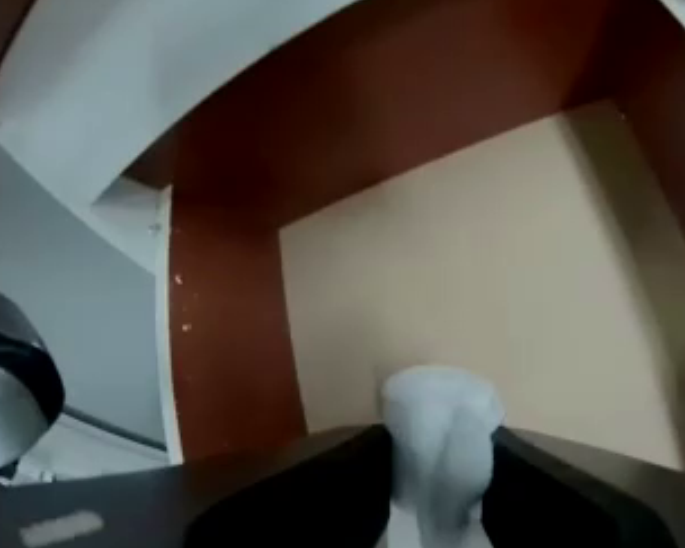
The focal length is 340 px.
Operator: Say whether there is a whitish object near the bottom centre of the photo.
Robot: Yes, there is.
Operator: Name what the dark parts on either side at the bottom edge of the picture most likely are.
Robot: They are most likely the fingers of the gripper.
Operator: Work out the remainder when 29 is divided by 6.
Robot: The remainder is 5.
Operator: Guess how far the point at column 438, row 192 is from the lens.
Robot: 0.215 meters.
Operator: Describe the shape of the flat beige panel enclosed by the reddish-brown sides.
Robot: It looks roughly rectangular, with straight edges.
